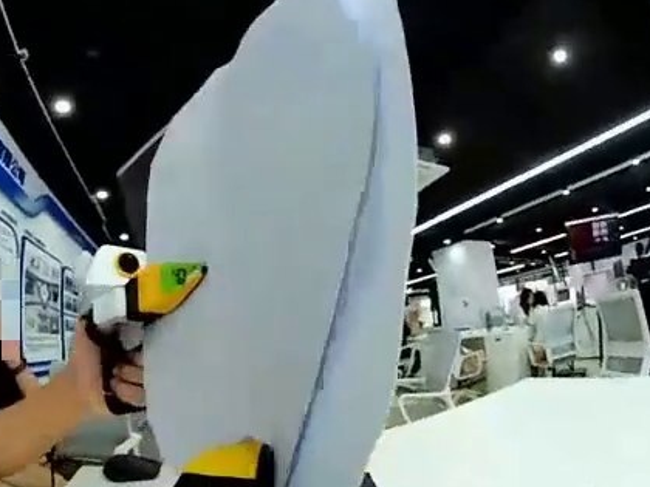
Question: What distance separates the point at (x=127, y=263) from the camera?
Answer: about 0.260 metres

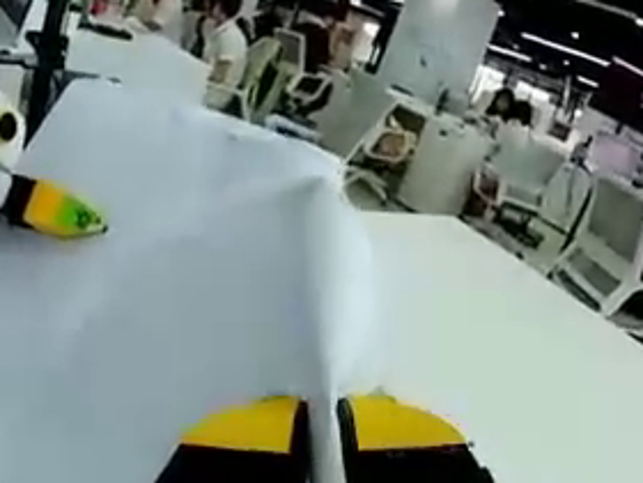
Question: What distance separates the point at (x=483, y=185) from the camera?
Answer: about 3.553 metres

